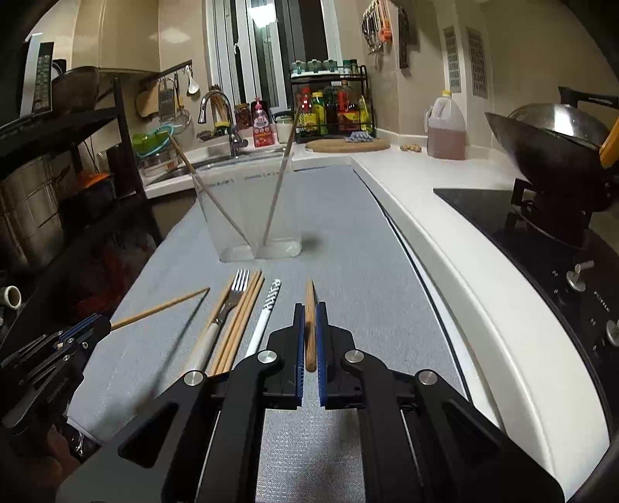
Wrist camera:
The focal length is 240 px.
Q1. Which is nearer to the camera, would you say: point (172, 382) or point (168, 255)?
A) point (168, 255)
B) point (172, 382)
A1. B) point (172, 382)

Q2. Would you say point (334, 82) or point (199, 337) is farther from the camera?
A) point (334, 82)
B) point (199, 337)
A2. A) point (334, 82)

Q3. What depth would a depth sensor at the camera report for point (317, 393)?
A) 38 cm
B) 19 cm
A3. B) 19 cm

